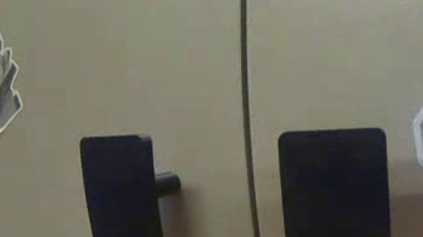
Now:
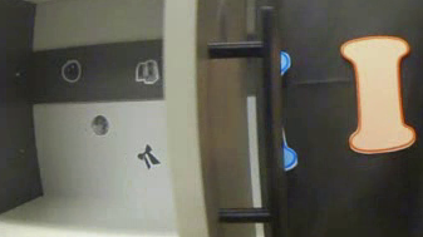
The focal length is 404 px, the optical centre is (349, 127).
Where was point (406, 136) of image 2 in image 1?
out of view
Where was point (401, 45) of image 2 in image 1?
out of view
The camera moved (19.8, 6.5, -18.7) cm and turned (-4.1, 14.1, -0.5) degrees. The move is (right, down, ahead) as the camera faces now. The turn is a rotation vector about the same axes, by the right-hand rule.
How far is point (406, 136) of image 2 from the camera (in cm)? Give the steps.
Same point in image 1: out of view, so can't triangulate
Depth by eye ≈ 102.6 cm
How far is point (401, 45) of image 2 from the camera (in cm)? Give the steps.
Same point in image 1: out of view, so can't triangulate
Depth by eye ≈ 101.2 cm
